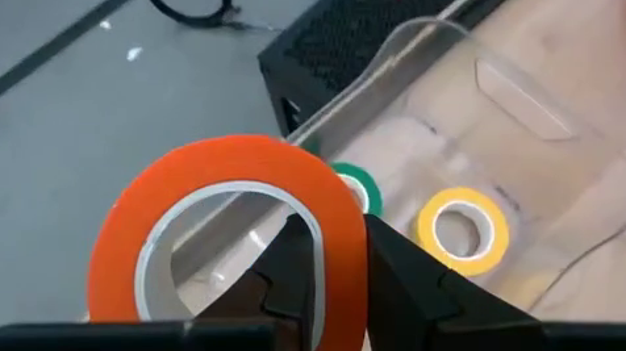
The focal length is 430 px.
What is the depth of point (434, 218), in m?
0.303
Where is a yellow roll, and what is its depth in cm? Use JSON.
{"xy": [466, 201], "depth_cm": 30.3}
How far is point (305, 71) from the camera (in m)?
0.704
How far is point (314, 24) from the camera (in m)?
0.733
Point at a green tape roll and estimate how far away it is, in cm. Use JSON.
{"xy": [370, 188], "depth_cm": 31.7}
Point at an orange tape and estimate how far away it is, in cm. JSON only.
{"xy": [232, 158], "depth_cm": 9.7}
